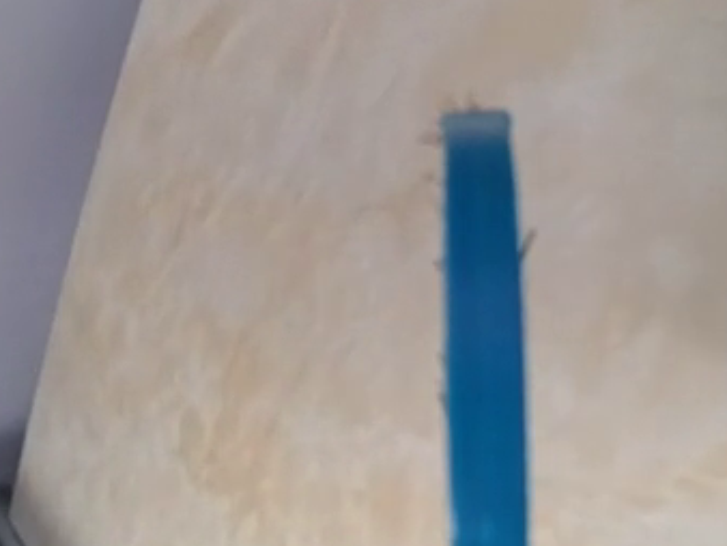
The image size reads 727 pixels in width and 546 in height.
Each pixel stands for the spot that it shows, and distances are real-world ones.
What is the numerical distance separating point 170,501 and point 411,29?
0.231 metres

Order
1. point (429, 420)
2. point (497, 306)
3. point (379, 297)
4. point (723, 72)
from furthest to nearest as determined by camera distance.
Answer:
point (379, 297), point (429, 420), point (723, 72), point (497, 306)

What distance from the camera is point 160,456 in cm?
49.0

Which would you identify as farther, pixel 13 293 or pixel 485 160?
pixel 13 293

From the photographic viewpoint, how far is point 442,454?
1.122ft

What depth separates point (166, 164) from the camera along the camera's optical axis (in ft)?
1.746

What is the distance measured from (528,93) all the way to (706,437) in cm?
12.6

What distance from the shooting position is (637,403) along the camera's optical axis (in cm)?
28.3

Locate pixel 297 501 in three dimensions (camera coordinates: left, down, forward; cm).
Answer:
(2.4, 8.4, 39.9)

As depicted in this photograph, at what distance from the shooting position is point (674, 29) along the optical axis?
291 millimetres

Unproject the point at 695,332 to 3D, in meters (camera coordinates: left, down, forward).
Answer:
(-0.084, 0.016, 0.271)

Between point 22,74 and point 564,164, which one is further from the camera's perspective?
point 22,74

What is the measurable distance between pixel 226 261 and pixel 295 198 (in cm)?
5.4

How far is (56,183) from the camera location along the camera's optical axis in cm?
63.1

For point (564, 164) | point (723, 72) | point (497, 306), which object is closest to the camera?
point (497, 306)

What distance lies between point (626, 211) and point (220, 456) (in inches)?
8.68

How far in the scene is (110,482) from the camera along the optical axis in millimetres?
528

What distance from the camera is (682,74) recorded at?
28.7 cm

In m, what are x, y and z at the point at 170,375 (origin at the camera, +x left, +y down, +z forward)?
(0.087, 0.046, 0.493)

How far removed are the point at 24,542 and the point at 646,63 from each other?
1.529 feet

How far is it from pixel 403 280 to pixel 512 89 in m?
0.075

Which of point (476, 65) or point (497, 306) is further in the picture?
point (476, 65)

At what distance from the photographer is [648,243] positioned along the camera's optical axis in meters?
0.288
